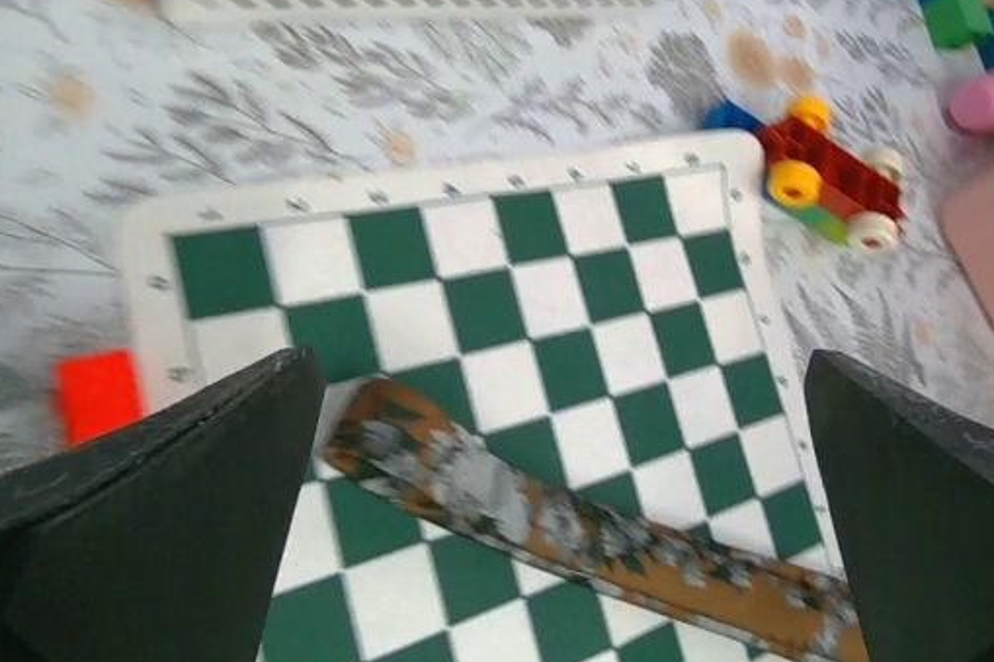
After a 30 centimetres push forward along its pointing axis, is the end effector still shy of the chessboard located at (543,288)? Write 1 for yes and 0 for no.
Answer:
0
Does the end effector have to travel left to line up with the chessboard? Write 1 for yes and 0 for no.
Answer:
1
